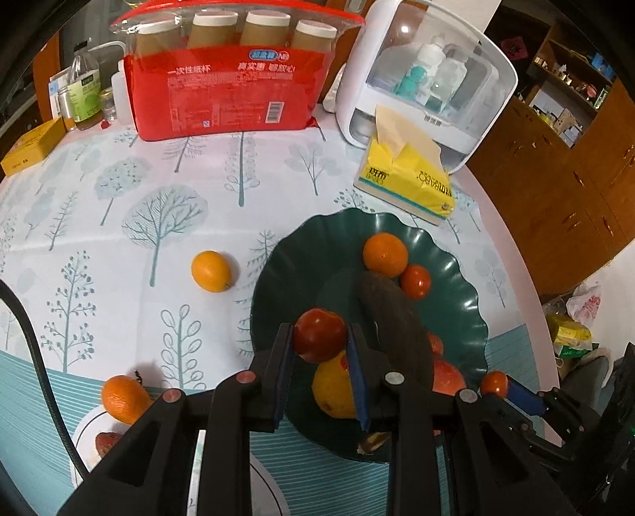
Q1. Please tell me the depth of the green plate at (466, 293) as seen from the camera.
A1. It's 24.2cm away.

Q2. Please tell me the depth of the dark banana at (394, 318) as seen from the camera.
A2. It's 15.2cm away.

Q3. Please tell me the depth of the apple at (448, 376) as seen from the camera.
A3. It's 13.7cm away.

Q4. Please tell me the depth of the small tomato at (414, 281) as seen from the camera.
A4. It's 22.1cm away.

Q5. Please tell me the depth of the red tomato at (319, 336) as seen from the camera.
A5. It's 11.2cm away.

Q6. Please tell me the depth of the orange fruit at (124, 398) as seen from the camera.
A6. It's 10.2cm away.

